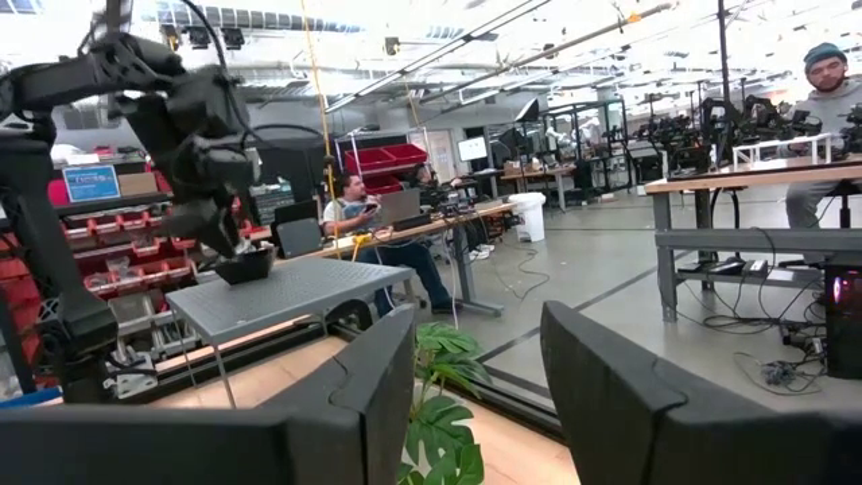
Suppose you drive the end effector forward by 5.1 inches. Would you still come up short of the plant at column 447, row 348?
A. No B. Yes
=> B
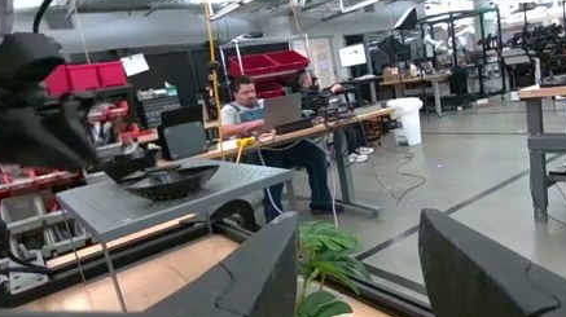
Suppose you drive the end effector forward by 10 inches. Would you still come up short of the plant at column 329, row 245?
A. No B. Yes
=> A
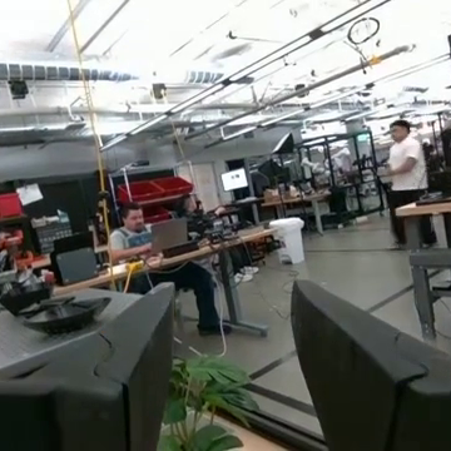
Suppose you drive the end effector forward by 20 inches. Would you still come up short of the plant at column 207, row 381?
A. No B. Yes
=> A
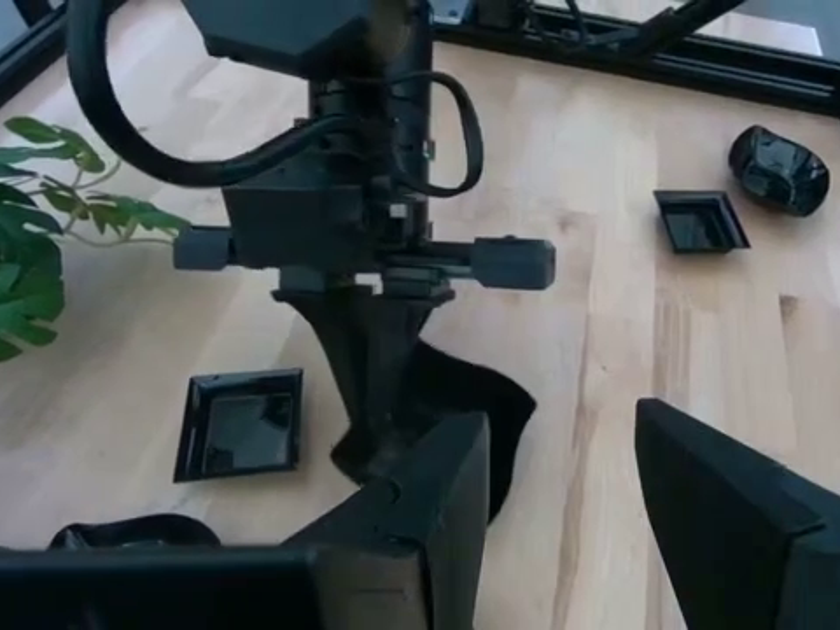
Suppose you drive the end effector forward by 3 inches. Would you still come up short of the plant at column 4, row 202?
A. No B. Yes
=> B
